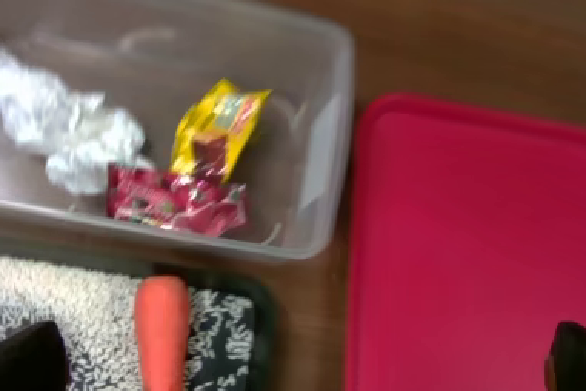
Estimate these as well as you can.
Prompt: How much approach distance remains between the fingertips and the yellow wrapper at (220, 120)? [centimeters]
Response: 31.0 cm or so.

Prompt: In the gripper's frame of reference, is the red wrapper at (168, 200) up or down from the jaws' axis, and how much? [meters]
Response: The up/down move of the end effector in its own frame that lines it up with the red wrapper at (168, 200) is 0.116 m down.

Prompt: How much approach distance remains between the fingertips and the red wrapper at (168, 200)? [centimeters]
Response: 26.1 cm or so.

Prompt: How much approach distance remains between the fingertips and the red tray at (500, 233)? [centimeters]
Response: 32.0 cm or so.

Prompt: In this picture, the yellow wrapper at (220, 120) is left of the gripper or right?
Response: Left, that's it.

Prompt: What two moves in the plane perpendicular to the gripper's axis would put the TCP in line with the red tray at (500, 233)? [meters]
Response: The in-plane displacement from the gripper axis to the red tray at (500, 233) amounts to 0.176 m to the right and 0.184 m down.

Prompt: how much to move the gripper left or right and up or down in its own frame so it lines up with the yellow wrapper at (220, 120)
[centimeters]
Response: Move the gripper 7.3 cm to the left and 7.0 cm down.

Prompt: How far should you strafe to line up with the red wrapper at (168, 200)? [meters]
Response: About 0.109 m to the left, I think.

